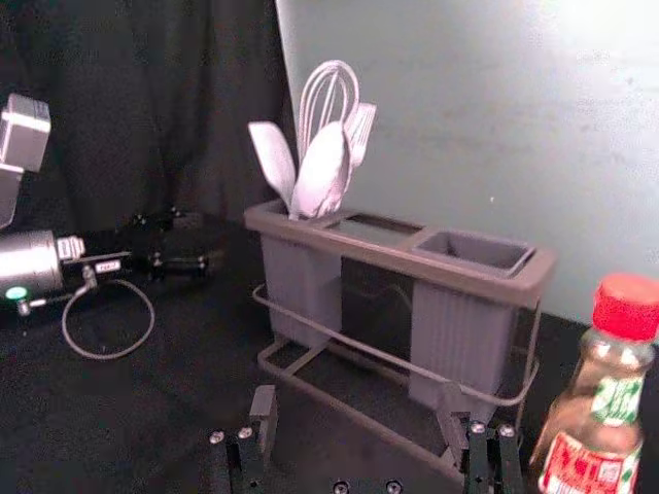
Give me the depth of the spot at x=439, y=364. I'd say 0.274 meters.
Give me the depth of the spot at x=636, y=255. I'd say 0.654 meters.
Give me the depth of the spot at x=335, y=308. I'd say 0.368 meters.
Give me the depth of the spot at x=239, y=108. I'd say 0.916 meters.
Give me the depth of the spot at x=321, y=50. I'd say 0.895 meters.
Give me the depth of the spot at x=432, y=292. I'd say 0.258 meters.
